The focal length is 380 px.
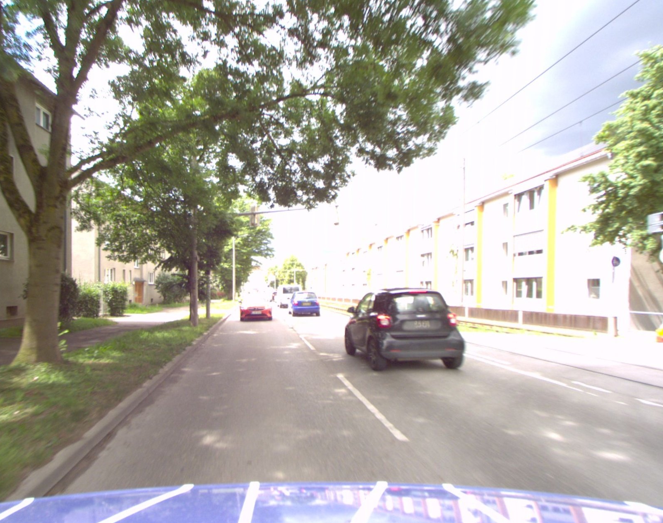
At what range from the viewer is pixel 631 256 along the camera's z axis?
20.0 meters

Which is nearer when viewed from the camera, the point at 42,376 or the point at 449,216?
the point at 42,376

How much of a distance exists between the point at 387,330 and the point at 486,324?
1347 cm

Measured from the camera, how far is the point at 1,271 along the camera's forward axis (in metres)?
11.0

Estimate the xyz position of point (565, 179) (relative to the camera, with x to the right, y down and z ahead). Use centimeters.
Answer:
(1211, -422, 2385)

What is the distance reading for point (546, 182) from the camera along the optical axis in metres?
24.4

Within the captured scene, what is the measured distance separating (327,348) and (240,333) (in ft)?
16.8

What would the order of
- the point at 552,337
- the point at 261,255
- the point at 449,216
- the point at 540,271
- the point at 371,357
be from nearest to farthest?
1. the point at 371,357
2. the point at 552,337
3. the point at 540,271
4. the point at 449,216
5. the point at 261,255

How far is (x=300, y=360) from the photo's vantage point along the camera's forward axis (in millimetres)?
8724

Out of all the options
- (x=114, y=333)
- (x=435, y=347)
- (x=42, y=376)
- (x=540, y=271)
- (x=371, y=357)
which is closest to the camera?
(x=42, y=376)

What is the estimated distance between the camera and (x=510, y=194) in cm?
2818

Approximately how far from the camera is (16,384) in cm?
457

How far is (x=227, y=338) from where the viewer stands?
12.5m

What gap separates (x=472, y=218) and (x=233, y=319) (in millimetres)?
20210

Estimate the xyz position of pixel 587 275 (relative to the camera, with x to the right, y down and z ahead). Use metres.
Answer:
(12.43, 0.89, 22.08)

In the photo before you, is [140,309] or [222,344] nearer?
[222,344]

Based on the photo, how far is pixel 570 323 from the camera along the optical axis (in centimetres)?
1553

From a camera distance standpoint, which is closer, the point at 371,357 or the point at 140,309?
the point at 371,357

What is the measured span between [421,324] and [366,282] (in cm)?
5124

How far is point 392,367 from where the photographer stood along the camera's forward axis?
6.37 m

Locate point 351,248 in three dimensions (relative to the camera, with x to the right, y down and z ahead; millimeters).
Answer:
(2751, -2098, 71941)

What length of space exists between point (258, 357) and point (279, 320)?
35.7 feet

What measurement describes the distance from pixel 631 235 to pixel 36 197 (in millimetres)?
20375
